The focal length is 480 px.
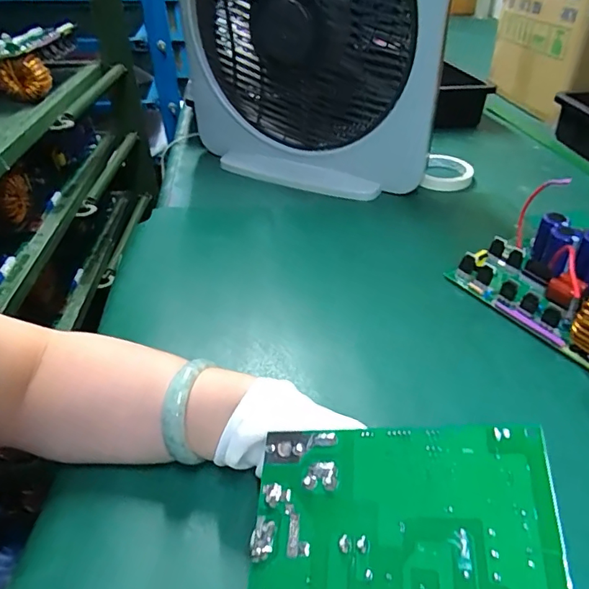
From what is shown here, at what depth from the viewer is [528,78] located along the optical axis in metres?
0.911

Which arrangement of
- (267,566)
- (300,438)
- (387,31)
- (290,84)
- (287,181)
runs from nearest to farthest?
(267,566)
(300,438)
(387,31)
(290,84)
(287,181)

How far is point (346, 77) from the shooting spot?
1.875ft

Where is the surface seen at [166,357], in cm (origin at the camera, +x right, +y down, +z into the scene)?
(-9.1, 4.5, 35.2)

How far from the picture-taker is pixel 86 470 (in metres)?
0.352

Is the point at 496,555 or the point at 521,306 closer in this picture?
the point at 496,555

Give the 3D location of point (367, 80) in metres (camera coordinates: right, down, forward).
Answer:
(0.090, -0.263, 0.572)

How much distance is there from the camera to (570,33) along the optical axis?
0.777m

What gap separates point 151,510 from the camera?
328 millimetres

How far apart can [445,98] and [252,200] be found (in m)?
0.424

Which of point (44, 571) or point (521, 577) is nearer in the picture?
point (521, 577)

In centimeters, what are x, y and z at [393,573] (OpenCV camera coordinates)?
(4.3, 12.1, 21.2)

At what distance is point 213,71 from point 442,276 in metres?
0.432

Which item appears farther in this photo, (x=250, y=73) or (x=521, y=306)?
(x=250, y=73)

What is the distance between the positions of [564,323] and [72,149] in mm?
706

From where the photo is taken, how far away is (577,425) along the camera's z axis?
37.1cm

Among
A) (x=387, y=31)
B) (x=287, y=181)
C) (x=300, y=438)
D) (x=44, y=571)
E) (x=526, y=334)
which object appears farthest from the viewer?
(x=287, y=181)

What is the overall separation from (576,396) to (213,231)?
42.5 cm

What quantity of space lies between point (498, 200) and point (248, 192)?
0.351 meters

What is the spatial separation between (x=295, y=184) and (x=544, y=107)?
0.596m

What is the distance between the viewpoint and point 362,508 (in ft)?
0.749

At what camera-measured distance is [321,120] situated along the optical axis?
634 millimetres

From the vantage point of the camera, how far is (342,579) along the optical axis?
218 millimetres
